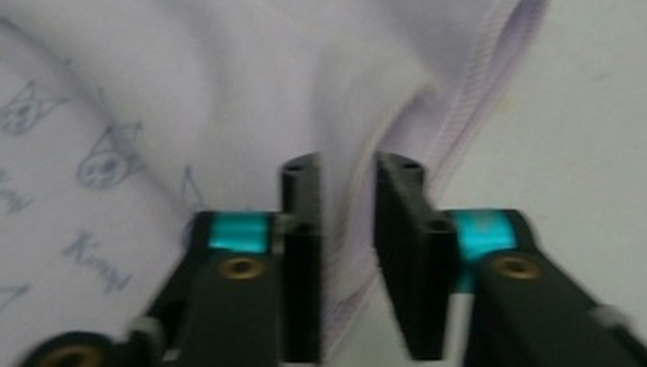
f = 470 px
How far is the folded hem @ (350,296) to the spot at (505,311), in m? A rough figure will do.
0.06 m
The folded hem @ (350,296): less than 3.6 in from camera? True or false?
false
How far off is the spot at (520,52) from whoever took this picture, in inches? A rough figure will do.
7 in
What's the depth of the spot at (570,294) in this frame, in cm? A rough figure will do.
7 cm
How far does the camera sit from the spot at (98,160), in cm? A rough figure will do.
17 cm
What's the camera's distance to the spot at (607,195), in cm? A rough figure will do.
15 cm
